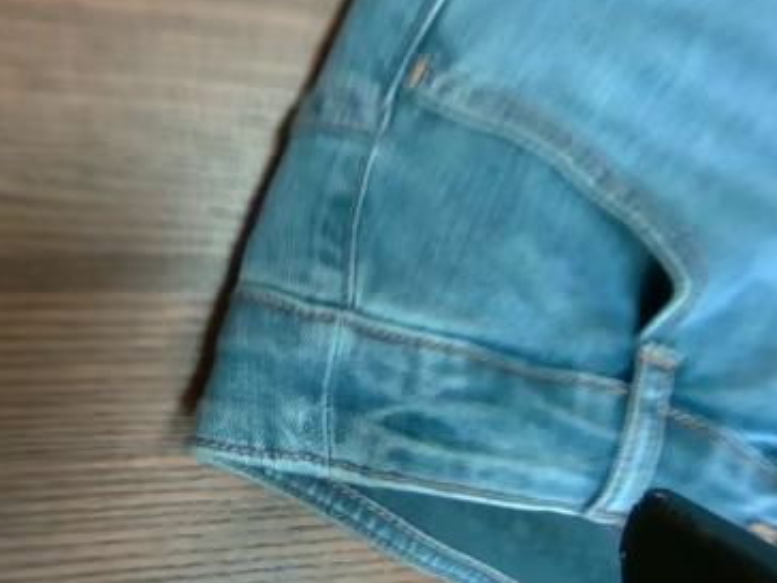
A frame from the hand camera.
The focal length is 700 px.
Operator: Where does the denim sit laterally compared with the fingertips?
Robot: 8.7cm right
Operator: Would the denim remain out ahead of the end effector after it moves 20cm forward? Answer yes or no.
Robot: no
